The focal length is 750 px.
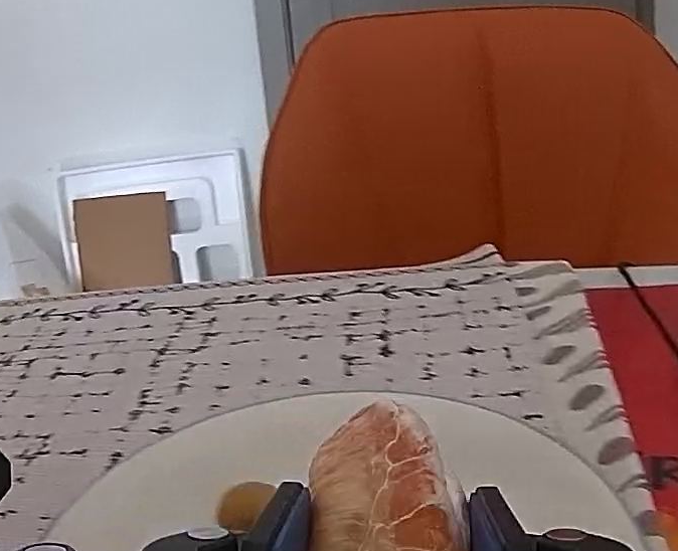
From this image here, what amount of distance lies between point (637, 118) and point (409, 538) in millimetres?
688

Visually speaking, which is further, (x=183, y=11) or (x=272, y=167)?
(x=183, y=11)

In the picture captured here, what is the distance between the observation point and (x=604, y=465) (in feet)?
0.943

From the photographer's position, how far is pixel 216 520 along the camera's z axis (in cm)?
27.8

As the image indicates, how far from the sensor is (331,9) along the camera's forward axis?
5.160 feet

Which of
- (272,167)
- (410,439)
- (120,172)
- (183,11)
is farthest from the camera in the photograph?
(120,172)

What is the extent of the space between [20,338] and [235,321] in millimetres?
156

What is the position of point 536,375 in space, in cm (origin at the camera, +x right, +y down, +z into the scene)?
(9.9, 5.0, 36.8)

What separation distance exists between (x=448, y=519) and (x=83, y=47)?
1730 mm

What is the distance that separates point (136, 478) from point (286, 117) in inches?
18.89

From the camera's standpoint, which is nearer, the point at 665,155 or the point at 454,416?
the point at 454,416

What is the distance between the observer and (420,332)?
416mm

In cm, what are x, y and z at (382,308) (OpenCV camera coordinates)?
(2.6, 2.0, 45.5)

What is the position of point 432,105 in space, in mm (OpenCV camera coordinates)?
(91, -171, 737)

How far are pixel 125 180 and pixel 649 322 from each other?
4.956 ft

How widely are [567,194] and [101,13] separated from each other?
4.174ft

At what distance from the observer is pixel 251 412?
30.6 centimetres

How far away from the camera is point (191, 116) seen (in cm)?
168.9

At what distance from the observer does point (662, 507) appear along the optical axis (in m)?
0.280

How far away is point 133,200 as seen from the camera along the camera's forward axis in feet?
5.634

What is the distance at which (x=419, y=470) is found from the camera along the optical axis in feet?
0.439

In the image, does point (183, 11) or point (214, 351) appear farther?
point (183, 11)

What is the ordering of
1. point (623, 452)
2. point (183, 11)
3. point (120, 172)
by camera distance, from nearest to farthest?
point (623, 452) → point (183, 11) → point (120, 172)
